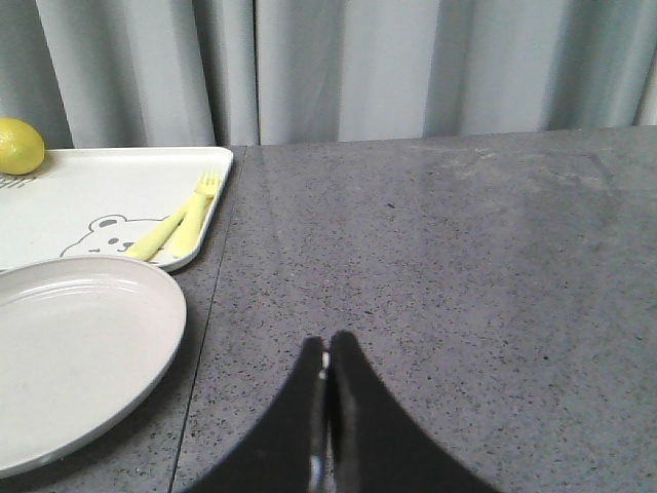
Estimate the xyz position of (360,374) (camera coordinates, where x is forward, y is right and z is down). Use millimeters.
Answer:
(92, 6, 26)

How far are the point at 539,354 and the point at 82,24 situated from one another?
2.033 feet

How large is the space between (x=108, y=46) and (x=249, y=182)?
0.265 metres

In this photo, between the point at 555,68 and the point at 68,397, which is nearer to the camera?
the point at 68,397

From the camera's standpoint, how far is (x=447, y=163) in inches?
24.67

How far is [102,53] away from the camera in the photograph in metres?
0.651

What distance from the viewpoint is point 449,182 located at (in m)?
0.582

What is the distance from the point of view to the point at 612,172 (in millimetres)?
592

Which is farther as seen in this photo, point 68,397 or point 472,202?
point 472,202

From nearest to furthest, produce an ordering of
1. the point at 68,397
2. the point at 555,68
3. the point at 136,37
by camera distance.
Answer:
the point at 68,397
the point at 136,37
the point at 555,68

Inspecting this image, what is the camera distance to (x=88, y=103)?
661 mm

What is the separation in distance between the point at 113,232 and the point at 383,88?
1.278 ft

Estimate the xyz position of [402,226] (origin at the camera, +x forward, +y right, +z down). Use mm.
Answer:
(499, 77, -8)

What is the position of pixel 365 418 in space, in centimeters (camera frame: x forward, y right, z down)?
(7.8, 0.6, 2.8)

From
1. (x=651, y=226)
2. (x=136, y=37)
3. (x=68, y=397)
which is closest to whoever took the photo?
(x=68, y=397)

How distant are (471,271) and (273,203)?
8.81 inches

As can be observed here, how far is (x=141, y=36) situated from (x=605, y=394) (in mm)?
610

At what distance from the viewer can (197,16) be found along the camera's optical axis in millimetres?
628

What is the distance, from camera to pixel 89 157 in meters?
0.648

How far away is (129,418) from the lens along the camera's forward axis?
0.313 m

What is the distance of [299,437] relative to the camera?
7.4cm

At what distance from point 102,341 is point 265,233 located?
0.590ft

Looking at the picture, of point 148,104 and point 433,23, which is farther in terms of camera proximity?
point 148,104
